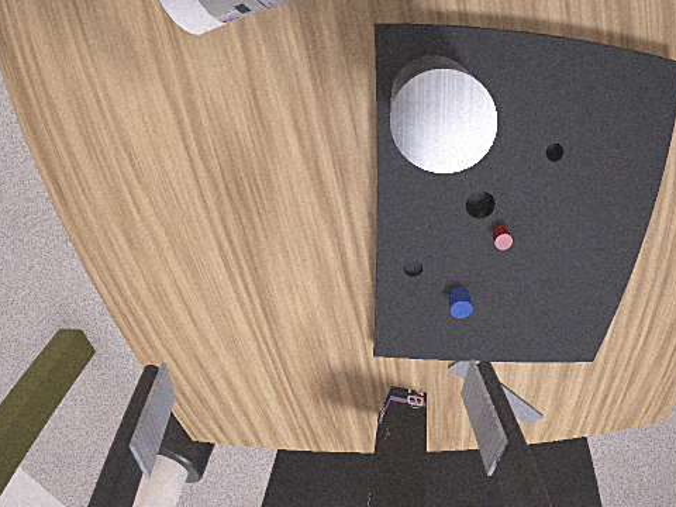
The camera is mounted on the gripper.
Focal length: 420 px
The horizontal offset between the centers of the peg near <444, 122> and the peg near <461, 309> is 12.0 cm.
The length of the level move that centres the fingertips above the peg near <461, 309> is 8.9 cm.
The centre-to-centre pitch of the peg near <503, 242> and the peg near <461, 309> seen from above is 4.8 cm.
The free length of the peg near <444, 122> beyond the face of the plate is 4.7 cm.
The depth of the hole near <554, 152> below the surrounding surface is 0.9 cm.
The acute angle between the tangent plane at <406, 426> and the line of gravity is 0 deg.
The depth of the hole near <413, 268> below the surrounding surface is 0.4 cm.
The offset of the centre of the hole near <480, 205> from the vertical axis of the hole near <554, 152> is 4.9 cm.
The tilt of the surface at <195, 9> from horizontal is 42 deg.
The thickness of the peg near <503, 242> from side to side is 1.0 cm.
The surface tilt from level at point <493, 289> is 0 deg.
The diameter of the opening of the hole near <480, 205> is 1.7 cm.
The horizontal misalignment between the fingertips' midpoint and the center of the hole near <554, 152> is 10.6 cm.
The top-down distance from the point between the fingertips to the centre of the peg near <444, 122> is 6.5 cm.
